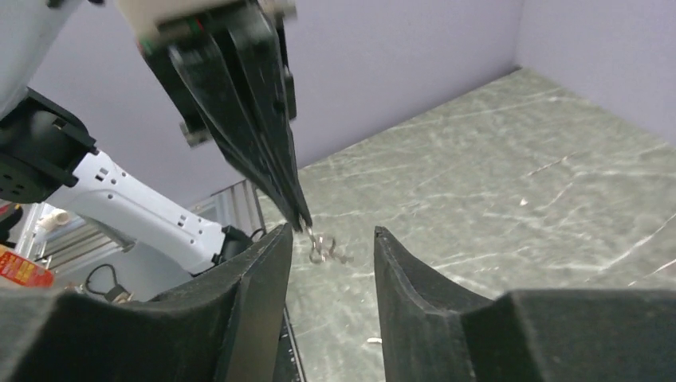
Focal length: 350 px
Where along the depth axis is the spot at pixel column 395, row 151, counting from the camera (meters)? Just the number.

0.746

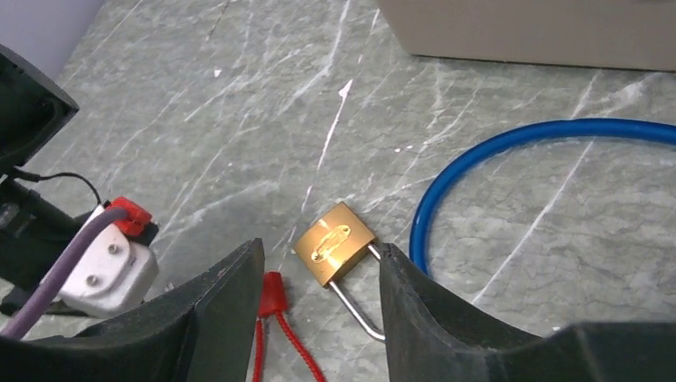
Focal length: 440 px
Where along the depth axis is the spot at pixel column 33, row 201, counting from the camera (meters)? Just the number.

0.284

